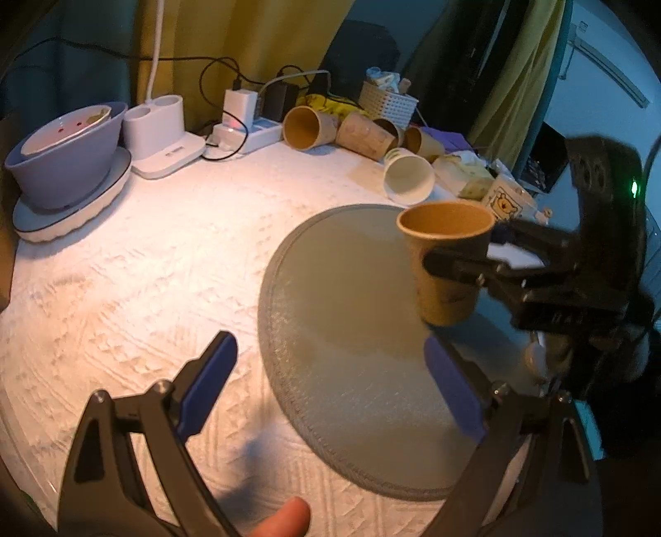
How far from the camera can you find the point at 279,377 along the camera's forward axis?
5.63 inches

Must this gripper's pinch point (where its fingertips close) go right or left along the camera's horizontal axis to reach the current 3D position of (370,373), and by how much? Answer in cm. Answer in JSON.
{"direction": "right", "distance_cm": 2.8}

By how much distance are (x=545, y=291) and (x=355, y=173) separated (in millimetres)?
313

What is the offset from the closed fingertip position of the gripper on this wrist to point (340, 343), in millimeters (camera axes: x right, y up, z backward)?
(8, -18, -39)

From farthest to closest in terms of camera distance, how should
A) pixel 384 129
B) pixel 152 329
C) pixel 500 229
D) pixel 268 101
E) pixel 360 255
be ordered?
pixel 384 129
pixel 268 101
pixel 360 255
pixel 500 229
pixel 152 329

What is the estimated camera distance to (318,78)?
0.39 m

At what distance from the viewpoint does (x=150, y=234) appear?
18.1 centimetres

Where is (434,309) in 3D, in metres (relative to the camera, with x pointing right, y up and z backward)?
(0.081, -0.032, -0.179)

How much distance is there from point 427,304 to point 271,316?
0.380 ft

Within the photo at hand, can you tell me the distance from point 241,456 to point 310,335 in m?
0.09

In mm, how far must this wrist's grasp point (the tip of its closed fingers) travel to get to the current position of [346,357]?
44

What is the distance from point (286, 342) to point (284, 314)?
2.2 cm

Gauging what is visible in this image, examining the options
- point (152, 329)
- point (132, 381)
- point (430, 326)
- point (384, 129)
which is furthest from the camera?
point (384, 129)

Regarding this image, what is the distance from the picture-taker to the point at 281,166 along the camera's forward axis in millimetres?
312

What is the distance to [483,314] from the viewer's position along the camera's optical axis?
0.23 meters

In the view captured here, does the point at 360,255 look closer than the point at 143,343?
No

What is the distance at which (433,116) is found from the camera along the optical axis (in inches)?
36.76

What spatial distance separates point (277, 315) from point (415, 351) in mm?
108

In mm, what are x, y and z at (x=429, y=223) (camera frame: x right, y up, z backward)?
(83, 36, -195)

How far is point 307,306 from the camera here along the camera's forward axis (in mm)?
183

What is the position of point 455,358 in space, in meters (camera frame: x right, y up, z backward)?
(0.050, -0.036, -0.087)

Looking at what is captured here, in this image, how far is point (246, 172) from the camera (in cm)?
28.4

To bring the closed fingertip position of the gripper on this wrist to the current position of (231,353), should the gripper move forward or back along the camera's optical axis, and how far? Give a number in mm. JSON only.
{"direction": "back", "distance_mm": 27}

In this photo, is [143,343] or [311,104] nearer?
[143,343]

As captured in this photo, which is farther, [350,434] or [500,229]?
[500,229]

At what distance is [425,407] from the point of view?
151mm

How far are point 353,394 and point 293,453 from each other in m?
0.05
